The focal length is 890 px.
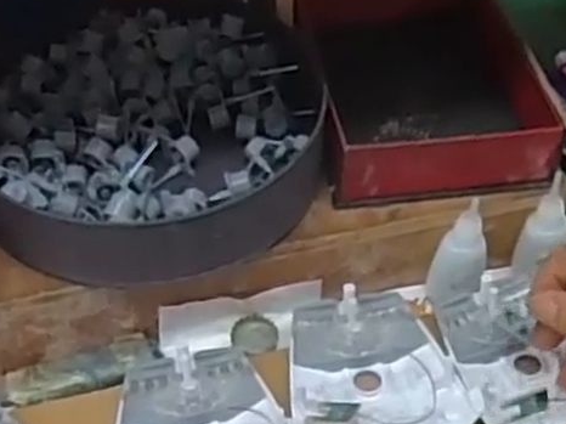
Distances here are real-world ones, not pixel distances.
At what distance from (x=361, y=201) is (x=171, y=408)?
161mm

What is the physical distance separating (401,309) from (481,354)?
53 millimetres

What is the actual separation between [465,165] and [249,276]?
0.141 m

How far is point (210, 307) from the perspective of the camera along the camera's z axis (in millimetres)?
520

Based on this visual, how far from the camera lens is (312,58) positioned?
0.551 meters

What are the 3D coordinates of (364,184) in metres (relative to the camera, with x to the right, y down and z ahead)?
(0.047, -0.016, 0.512)

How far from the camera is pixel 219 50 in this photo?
1.880ft

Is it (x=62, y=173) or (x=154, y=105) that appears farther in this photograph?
(x=154, y=105)

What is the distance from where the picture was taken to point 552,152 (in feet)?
1.691

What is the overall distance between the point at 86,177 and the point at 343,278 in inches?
6.36

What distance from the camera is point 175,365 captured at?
1.622ft

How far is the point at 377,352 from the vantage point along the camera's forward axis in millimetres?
504

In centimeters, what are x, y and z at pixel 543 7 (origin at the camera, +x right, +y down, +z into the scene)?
(26.6, -20.8, 91.7)

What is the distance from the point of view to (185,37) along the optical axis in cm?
57.5

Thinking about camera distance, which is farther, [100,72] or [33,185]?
[100,72]

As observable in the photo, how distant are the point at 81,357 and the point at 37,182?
102mm

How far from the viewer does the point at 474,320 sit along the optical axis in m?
0.513

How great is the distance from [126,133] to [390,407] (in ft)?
0.727

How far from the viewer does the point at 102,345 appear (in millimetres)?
510

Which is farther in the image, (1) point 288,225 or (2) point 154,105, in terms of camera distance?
(2) point 154,105

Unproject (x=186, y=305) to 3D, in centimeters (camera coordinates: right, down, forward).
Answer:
(-5.6, 5.5, 51.6)
